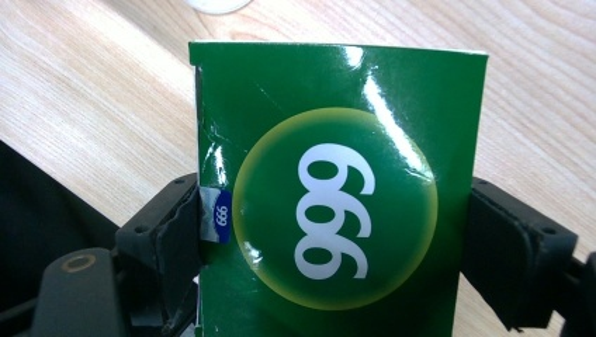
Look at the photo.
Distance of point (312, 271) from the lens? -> Maybe 8.4 cm.
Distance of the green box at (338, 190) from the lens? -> Maybe 8.1 cm.
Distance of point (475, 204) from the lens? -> Maybe 8.0 cm.
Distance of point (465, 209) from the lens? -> Maybe 8.2 cm.
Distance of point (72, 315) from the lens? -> Maybe 4.9 cm.
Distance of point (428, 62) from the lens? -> Maybe 7.5 cm.
